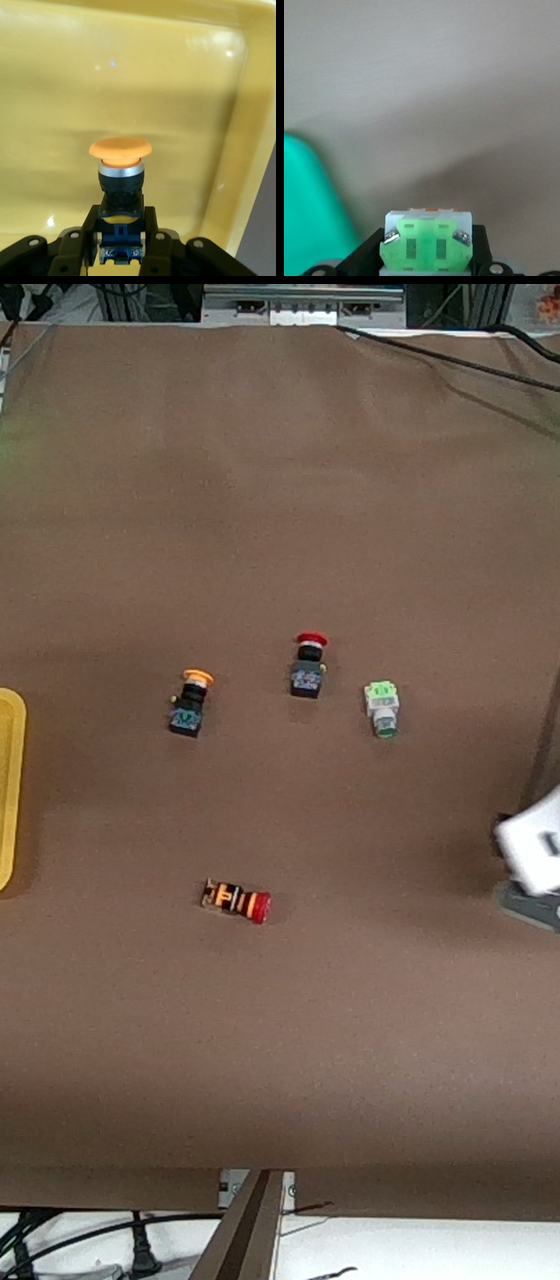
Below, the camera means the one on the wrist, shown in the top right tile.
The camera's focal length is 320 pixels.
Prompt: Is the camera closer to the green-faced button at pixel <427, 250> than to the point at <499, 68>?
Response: yes

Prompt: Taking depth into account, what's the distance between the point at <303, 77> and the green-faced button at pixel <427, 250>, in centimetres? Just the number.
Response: 20

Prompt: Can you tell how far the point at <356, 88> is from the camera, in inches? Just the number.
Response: 11

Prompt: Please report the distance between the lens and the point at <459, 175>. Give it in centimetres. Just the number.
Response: 29

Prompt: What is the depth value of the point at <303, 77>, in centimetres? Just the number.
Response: 28

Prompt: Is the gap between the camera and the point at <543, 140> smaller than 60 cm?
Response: yes

